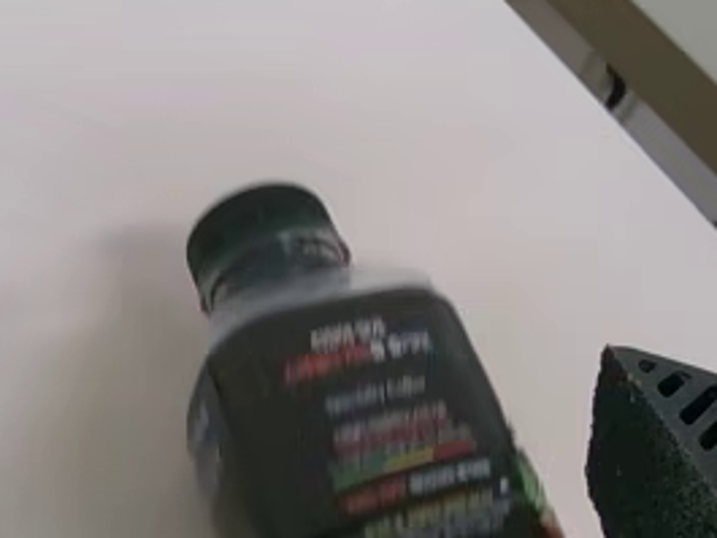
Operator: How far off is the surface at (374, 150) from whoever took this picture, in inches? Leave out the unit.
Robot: 14.2
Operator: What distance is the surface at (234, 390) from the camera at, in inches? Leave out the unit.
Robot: 8.9
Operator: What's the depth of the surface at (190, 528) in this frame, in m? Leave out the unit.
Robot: 0.261
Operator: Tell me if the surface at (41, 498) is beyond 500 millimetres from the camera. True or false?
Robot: false
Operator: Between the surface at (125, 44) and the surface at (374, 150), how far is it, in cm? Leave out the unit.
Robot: 9.2
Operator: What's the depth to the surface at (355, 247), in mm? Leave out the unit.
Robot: 333
